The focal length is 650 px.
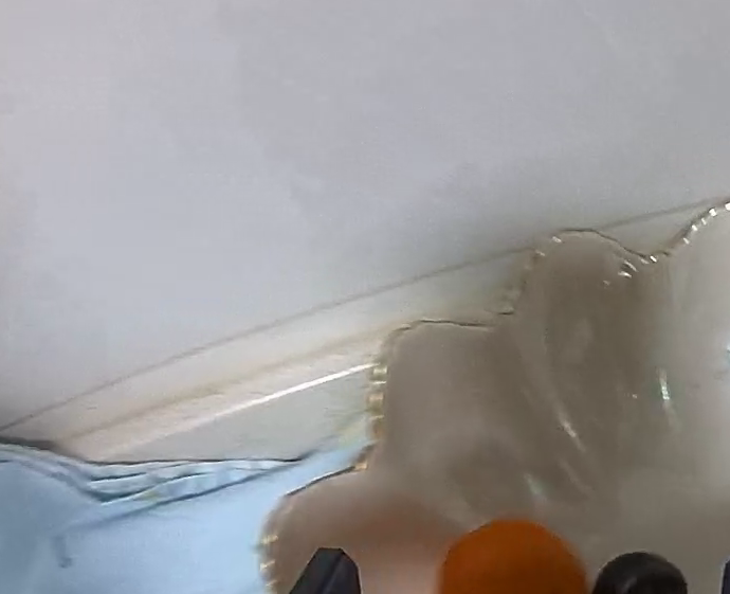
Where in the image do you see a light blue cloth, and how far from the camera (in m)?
(52, 571), 0.238 m

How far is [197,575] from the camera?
22.1cm

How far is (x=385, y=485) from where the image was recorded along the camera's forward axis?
6.93 inches

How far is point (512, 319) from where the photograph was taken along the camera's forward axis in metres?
0.196

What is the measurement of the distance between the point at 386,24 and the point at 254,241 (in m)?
0.077

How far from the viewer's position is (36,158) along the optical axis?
16.5cm

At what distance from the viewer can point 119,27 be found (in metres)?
0.145

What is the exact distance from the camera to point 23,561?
23.8 centimetres

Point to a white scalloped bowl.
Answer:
(655, 327)

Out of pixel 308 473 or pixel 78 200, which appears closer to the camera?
pixel 78 200

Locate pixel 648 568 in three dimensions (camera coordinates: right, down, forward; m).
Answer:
(0.077, 0.076, 0.158)

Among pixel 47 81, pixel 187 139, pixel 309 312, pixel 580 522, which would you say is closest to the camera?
pixel 47 81

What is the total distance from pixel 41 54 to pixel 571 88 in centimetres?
14.6

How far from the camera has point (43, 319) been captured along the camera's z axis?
8.01 inches

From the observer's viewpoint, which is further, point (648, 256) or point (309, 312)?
point (309, 312)

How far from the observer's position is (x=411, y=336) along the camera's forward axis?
186 mm

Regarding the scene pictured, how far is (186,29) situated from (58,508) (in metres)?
0.188

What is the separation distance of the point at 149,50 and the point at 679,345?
184 mm

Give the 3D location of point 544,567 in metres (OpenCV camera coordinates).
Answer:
(0.045, 0.071, 0.156)
